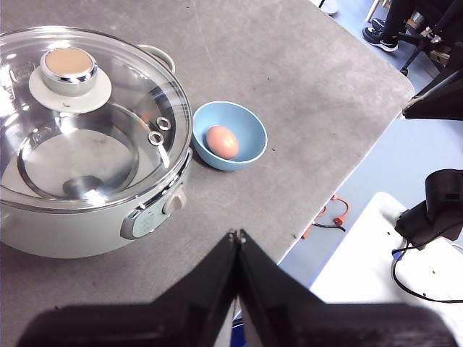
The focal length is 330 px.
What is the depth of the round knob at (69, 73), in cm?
31.6
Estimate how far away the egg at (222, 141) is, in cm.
51.3
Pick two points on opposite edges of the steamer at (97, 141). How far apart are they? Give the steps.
Real size ≈ 26.4 cm
Opposite edges: (97, 31), (97, 254)
Size in the image = 254 - 31 = 223 px
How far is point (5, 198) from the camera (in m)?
0.274
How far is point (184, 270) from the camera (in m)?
0.421
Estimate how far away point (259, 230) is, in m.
0.483
